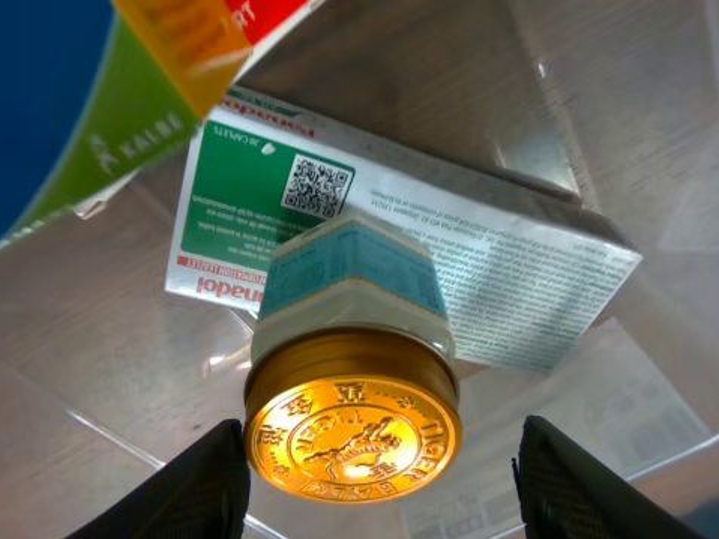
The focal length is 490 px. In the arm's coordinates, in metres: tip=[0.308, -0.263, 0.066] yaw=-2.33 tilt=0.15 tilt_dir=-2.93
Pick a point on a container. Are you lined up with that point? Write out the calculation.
Container: pixel (353, 428)
Spot straight below the gripper: (385, 444)
Offset right in the picture ≈ -0.006 m
Offset up in the picture ≈ 0.009 m
Picture right, in the arm's axes = (cos(yaw), sin(yaw)) = (cos(-2.33), sin(-2.33)) = (-0.688, -0.725)
Picture up, in the arm's axes = (-sin(yaw), cos(yaw)) = (0.725, -0.688)
Move = offset right * picture right + offset up * picture up = -0.006 * (-0.688, -0.725) + 0.009 * (0.725, -0.688) = (0.011, -0.002) m
New position = tip + move = (0.308, -0.263) + (0.011, -0.002) = (0.319, -0.265) m
Length of the move = sqrt(0.011^2 + (-0.002)^2) = 0.011 m
Lined up (within 0.02 m)? 0.011 < 0.02, so yes
